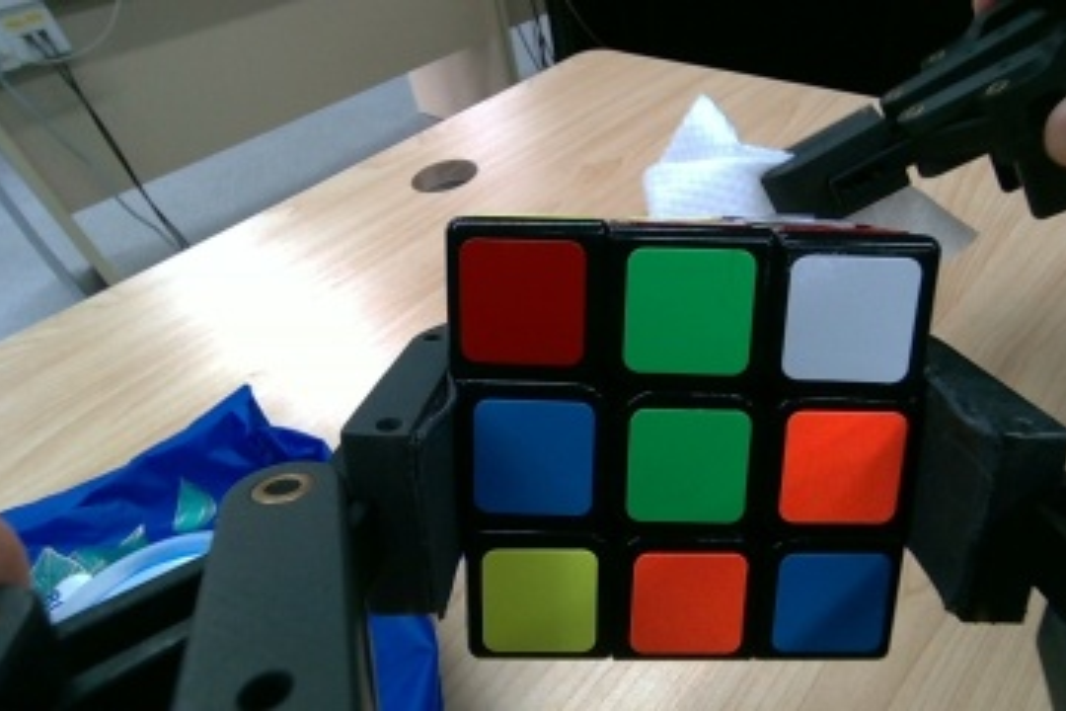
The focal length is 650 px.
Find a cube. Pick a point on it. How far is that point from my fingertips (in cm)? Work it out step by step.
Where the fingertips would meet: at (660, 366), depth ≈ 11.2 cm
Cube: at (688, 445), depth ≈ 8.3 cm
Forward = object depth − fingertip depth = 8.3 − 11.2 = -2.9 cm
Right of the fingertips ≈ 0.1 cm
Down from the fingertips ≈ 1.0 cm
Straight-line distance = √(forward² + right² + down²) = √((-2.9)² + 0.1² + 1.0²) = 3.1 cm
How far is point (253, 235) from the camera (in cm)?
44.1
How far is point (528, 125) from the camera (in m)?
0.518
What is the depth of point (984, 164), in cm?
39.0
